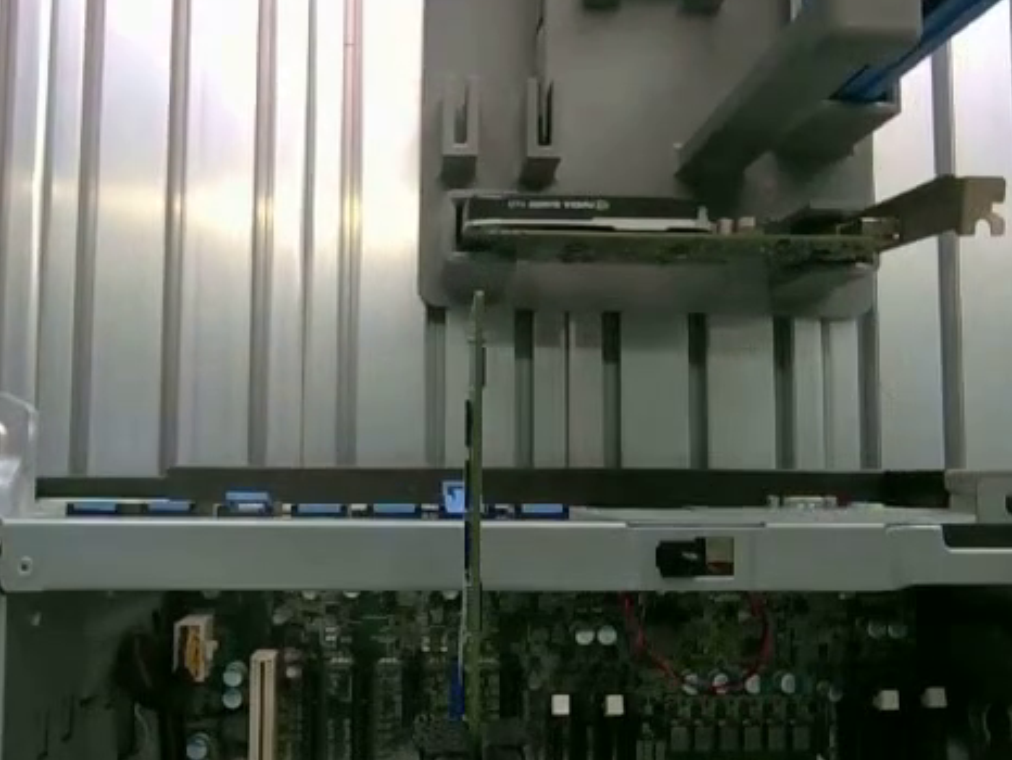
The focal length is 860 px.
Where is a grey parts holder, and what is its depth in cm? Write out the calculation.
Location: (567, 96)
Endpoints: (424, 99), (898, 108)
Size in the image = sqrt((898 - 424)^2 + (108 - 99)^2) = 474 px
Physical size: about 20.2 cm
Distance = focal length * physical size / size in the image = 860 * 20.2 / 474 = 36.6 cm
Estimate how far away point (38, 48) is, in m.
0.39
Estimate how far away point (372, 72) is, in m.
0.39
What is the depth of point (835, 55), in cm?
26.5
